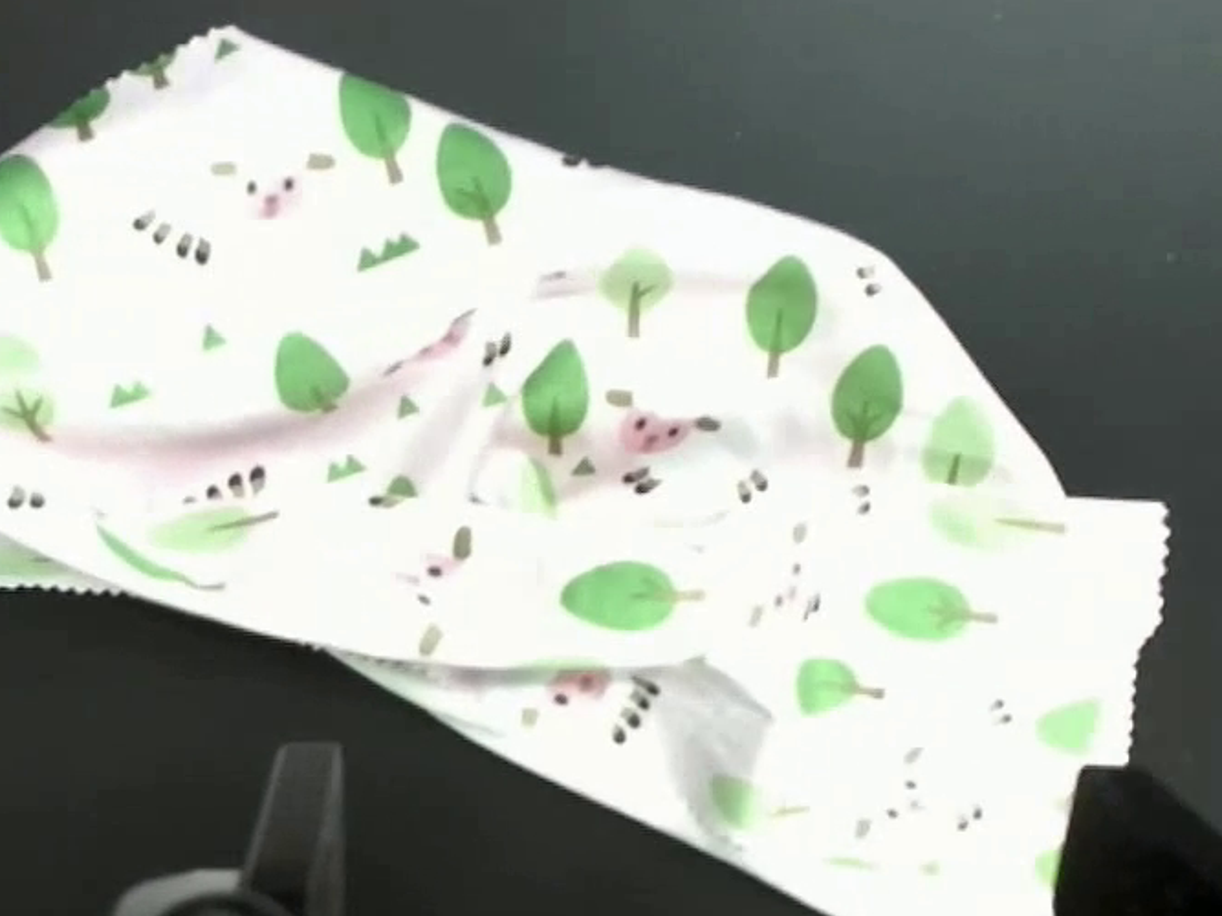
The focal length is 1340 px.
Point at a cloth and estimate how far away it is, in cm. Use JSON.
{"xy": [376, 380], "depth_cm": 25.2}
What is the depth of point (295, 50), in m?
0.247
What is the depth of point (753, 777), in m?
0.264
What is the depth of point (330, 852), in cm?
14.0
